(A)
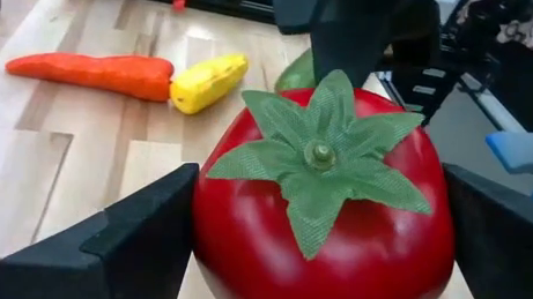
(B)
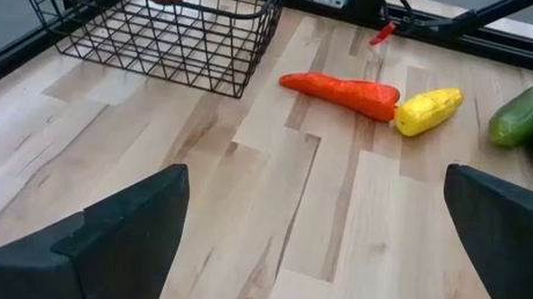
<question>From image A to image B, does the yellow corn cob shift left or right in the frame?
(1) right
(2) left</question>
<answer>(1)</answer>
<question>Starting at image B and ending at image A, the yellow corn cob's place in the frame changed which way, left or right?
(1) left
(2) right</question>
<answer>(1)</answer>
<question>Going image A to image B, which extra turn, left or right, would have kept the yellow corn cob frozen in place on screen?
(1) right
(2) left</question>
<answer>(1)</answer>
